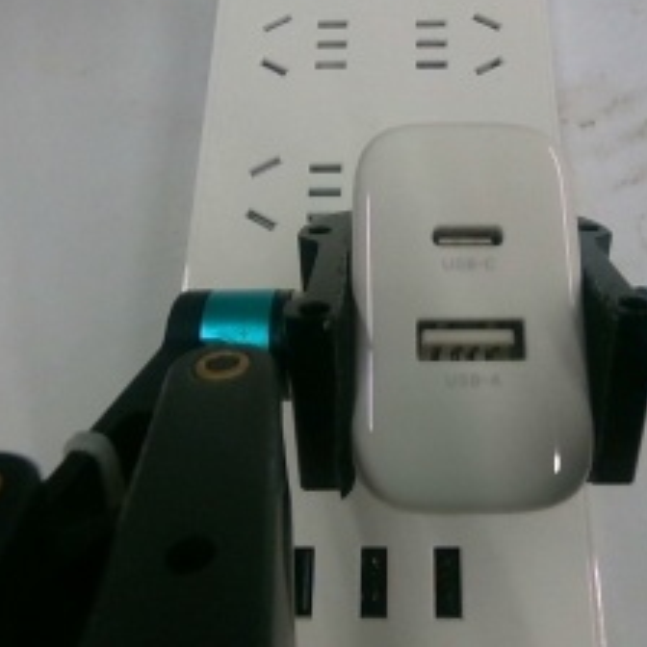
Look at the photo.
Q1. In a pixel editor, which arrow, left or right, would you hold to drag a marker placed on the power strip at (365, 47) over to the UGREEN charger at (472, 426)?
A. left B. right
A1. B

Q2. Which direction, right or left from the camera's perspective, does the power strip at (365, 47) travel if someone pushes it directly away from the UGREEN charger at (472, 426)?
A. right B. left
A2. B

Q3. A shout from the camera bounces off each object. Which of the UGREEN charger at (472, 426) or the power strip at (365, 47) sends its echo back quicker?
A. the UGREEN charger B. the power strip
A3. A

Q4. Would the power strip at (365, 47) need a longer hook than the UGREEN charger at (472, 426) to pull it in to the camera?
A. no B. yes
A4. B

